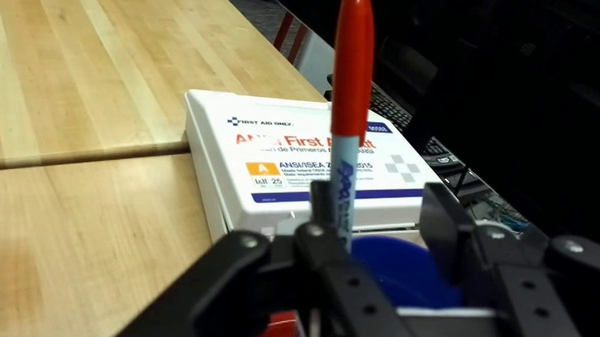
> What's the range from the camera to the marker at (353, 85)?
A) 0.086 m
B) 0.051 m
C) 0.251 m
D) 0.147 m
D
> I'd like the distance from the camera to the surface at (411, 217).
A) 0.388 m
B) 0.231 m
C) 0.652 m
A
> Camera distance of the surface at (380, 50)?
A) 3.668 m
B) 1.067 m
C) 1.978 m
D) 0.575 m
B
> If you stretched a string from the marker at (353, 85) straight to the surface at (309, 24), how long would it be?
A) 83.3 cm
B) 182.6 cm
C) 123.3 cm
C
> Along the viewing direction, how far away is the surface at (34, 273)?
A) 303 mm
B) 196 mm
A
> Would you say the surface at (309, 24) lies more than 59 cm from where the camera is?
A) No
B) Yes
B
